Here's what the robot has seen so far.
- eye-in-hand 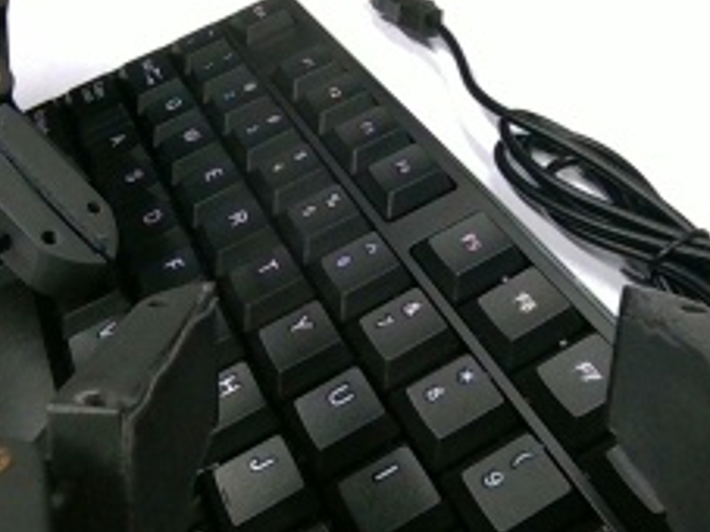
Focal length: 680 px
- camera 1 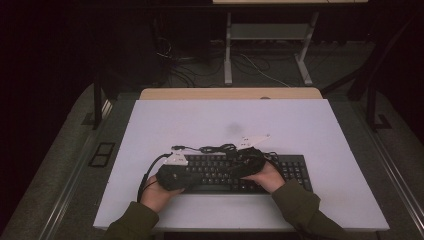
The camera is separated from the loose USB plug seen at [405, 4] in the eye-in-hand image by 23.1 cm.
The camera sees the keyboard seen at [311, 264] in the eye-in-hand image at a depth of 15.4 cm.
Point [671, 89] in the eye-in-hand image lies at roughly 19.8 cm from the camera.
